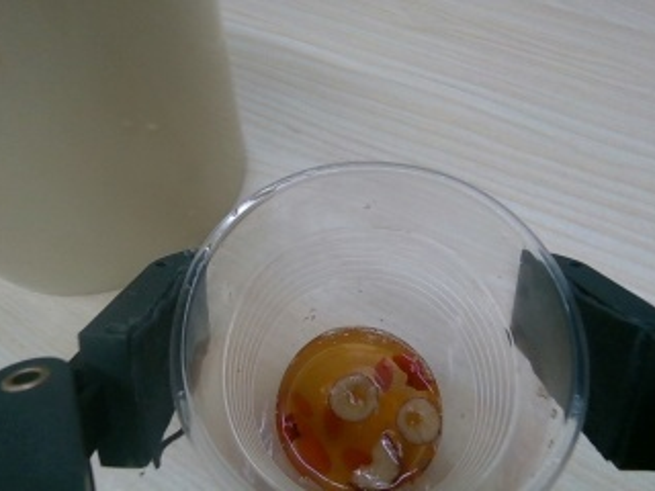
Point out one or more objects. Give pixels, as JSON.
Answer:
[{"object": "clear plastic cup", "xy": [379, 254]}]

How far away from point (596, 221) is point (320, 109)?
147mm

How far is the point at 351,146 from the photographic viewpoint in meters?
0.227

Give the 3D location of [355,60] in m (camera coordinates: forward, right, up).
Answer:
(0.262, 0.016, 0.109)

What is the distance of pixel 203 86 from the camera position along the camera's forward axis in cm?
15.0

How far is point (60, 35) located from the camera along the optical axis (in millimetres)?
101

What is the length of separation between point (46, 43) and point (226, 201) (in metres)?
0.103

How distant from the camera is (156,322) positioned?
7.1cm

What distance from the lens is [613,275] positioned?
19.2 centimetres

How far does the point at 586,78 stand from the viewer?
258mm

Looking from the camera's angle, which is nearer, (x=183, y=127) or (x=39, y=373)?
(x=39, y=373)

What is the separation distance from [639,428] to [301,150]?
0.185 m

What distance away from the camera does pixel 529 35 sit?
0.912 feet

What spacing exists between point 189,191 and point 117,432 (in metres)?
0.115

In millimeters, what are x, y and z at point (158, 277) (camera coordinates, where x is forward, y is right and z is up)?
(82, -31, -6)

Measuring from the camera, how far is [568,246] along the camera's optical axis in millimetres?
199

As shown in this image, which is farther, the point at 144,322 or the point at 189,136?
the point at 189,136

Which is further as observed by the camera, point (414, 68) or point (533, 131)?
point (414, 68)
